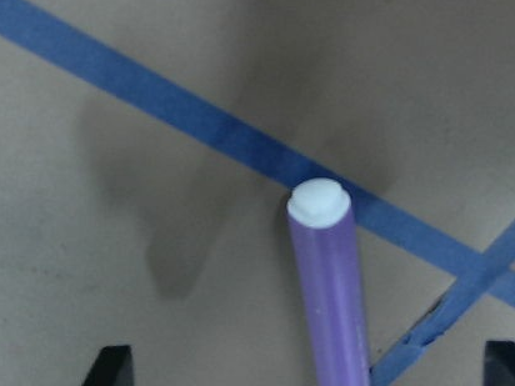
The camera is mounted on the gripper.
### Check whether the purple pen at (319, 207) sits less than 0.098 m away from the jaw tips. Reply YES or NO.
YES

